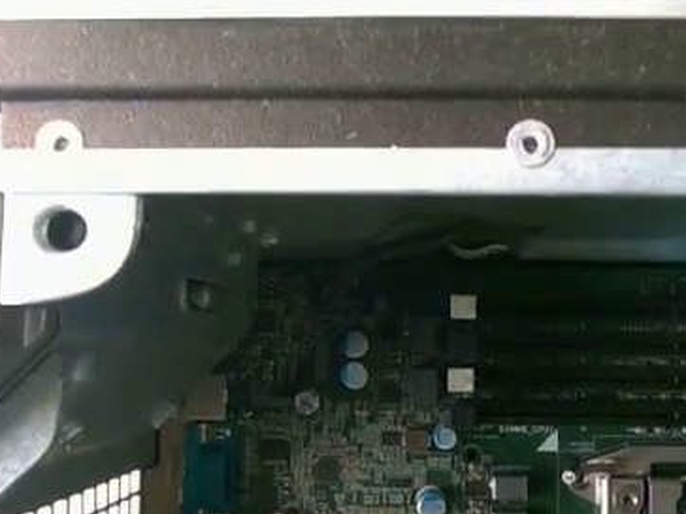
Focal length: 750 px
<question>Estimate how far from the lens point <129, 257> is.
(a) 14 centimeters
(b) 36 centimeters
(c) 22 centimeters
(d) 8 centimeters</question>
<answer>d</answer>
<question>How far into the scene is the motherboard @ <368, 477>, counting from the camera?
(a) 73 centimeters
(b) 132 centimeters
(c) 22 centimeters
(d) 40 centimeters</question>
<answer>c</answer>
<question>What's the camera depth reading for point <163, 379>?
(a) 8 centimeters
(b) 15 centimeters</question>
<answer>b</answer>
<question>Estimate, in the real 3D scene, the distance from point <129, 257> to the motherboard @ <368, 477>.
(a) 10 centimeters
(b) 16 centimeters</question>
<answer>b</answer>
<question>If you measured straight from point <70, 51> to point <588, 108> with a ruler, what would you get?
(a) 5 centimeters
(b) 11 centimeters</question>
<answer>a</answer>
